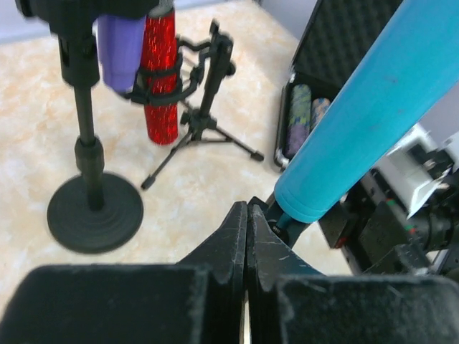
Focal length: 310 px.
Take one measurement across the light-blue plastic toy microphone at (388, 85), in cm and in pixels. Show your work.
True span ≈ 2.9 cm
Opposite edges: (362, 59), (420, 117)
Span in pixels = √((420 − 362)² + (117 − 59)²) = 82 px
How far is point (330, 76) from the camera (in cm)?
62.1
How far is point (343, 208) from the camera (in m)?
0.285
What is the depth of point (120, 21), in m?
0.205
